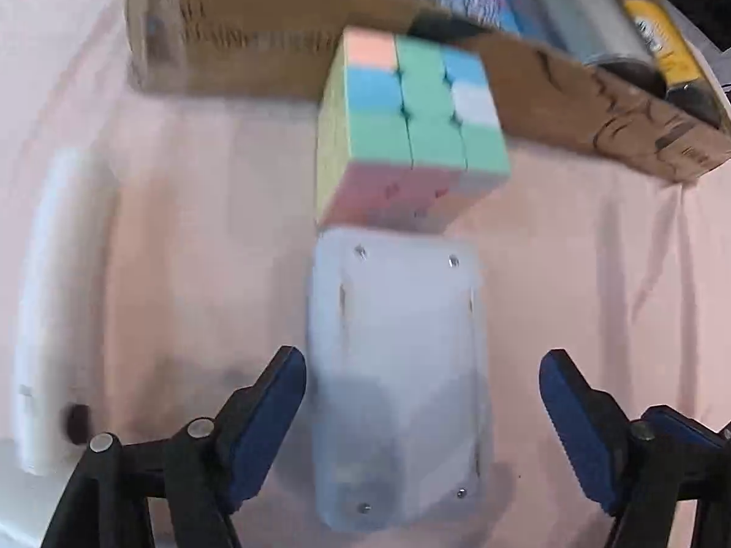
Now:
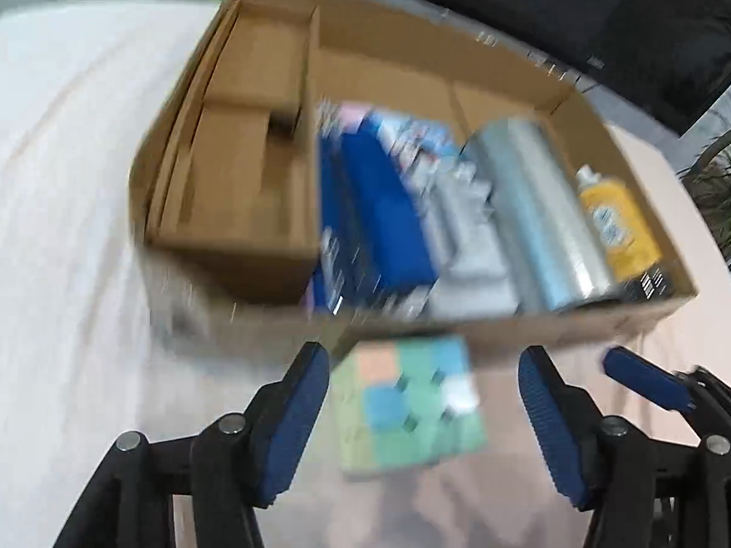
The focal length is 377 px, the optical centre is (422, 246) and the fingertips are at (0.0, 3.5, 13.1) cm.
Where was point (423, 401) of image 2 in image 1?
[424, 97]
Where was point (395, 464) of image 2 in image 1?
[380, 158]
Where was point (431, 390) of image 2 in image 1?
[436, 89]
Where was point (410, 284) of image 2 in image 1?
out of view
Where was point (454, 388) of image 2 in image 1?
[466, 96]
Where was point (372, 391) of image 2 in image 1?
[360, 72]
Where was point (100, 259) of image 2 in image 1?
[93, 29]
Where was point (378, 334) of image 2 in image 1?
[374, 23]
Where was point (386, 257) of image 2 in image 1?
out of view
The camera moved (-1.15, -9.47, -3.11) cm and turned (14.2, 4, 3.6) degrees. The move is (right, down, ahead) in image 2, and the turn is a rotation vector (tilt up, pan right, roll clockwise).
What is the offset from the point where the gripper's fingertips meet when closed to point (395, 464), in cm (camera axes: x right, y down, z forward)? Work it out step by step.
Same point in image 1: (380, 158)
Lens distortion: too large to triangulate
Depth by eye ≈ 14.7 cm
Right of the camera ≈ -1.2 cm
Down from the camera ≈ 9.6 cm
Offset = (right, down, depth) - fingertips = (-1.2, 9.6, 14.7) - (0.0, 3.5, 13.1) = (-1.2, 6.1, 1.6) cm
Between the fingers? no
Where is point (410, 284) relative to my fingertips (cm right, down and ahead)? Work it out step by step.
Same point in image 1: out of view, so can't triangulate
Depth by eye ≈ 16.8 cm
Right of the camera = (x - centre x) · depth / focal length = (410 - 422) · 16.8 / 377 = -0.5 cm
Down from the camera = (y - centre y) · depth / focal length = (284 - 246) · 16.8 / 377 = 1.7 cm
Offset = (right, down, depth) - fingertips = (-0.5, 1.7, 16.8) - (0.0, 3.5, 13.1) = (-0.5, -1.8, 3.7) cm
Between the fingers? no
